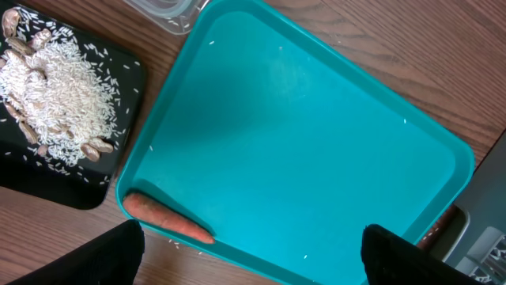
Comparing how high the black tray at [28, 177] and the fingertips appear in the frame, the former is higher.
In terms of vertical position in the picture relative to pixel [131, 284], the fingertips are further up.
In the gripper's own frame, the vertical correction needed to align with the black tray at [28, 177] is 10 centimetres down.
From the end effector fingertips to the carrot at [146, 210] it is 25 centimetres.
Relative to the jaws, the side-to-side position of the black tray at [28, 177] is 27 centimetres left.
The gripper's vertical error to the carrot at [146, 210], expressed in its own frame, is 14 centimetres down.
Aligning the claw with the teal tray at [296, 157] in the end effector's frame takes 6 centimetres right and 9 centimetres down.
